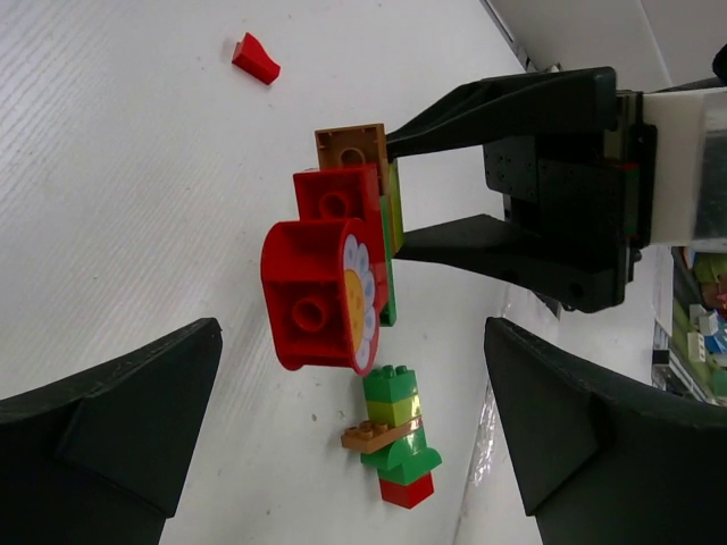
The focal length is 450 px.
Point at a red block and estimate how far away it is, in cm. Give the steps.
Position in the image: (319, 283)
Opposite edges: (313, 222), (326, 365)
Size in the image = sqrt((326 - 313)^2 + (365 - 222)^2) = 144 px
True size: about 5.5 cm
Depth = focal length * true size / size in the image = 450 * 5.5 / 144 = 17.2 cm
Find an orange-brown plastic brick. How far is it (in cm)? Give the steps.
Position in the image: (369, 437)
Opposite edges: (341, 439), (407, 434)
Size in the image = sqrt((407 - 341)^2 + (439 - 434)^2) = 66 px
True size: about 5.4 cm
Depth = focal length * true size / size in the image = 450 * 5.4 / 66 = 36.8 cm
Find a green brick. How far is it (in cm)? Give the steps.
Position in the image: (390, 385)
Opposite edges: (364, 384), (416, 384)
Size in the image = 416 - 364 = 52 px
True size: about 4.3 cm
Depth = focal length * true size / size in the image = 450 * 4.3 / 52 = 37.2 cm
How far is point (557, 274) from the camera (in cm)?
19.5
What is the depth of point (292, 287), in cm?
16.2
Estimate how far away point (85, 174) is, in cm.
25.4
